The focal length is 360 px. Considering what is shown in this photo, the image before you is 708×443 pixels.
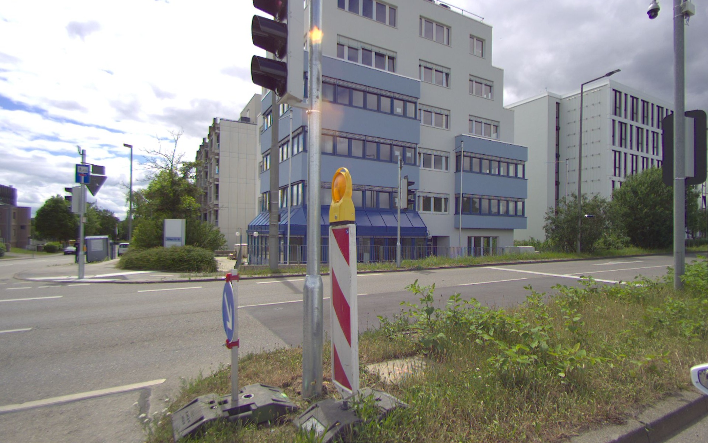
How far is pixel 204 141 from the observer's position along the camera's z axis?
62.7 m

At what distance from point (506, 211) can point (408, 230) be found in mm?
13163

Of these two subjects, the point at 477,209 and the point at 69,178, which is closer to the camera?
the point at 69,178

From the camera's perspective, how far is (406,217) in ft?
94.5

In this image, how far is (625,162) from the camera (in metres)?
45.3

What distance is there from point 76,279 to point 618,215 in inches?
1243

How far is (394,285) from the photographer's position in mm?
9362

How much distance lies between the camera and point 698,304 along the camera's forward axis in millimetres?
5203

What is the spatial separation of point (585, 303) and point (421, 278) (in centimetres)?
578

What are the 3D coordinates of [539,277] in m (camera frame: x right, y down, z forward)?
(5.52, 1.55, 10.98)

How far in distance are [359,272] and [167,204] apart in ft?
39.9

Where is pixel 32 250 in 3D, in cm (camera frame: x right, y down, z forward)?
(-5121, 405, 5729)

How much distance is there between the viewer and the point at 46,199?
7379 centimetres

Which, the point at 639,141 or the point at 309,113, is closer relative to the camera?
the point at 309,113

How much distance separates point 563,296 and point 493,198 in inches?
1246

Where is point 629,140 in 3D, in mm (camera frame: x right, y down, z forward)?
(34350, -10114, 45757)

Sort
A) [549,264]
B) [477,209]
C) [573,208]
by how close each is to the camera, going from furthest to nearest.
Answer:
[477,209]
[573,208]
[549,264]

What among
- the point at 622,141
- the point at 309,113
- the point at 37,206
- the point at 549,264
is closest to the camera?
the point at 309,113

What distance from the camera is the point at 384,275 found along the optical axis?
11.7 m

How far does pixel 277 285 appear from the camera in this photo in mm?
9366

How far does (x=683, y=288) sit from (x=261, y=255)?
26728 millimetres

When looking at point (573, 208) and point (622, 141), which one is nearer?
point (573, 208)

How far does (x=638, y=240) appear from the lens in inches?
1041
